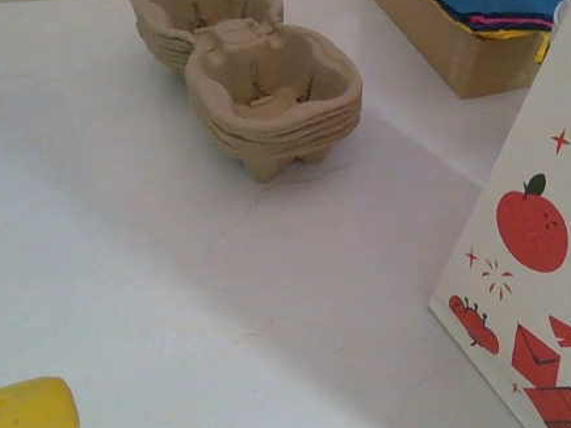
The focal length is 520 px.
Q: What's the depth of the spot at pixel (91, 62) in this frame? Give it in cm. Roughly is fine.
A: About 46cm
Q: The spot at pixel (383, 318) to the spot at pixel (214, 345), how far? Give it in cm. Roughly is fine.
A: About 10cm
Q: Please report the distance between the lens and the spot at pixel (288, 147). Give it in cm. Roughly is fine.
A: About 32cm
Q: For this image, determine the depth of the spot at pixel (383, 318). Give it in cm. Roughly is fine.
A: About 30cm
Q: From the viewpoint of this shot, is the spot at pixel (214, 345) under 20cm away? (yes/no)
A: No
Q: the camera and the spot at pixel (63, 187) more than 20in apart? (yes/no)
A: No
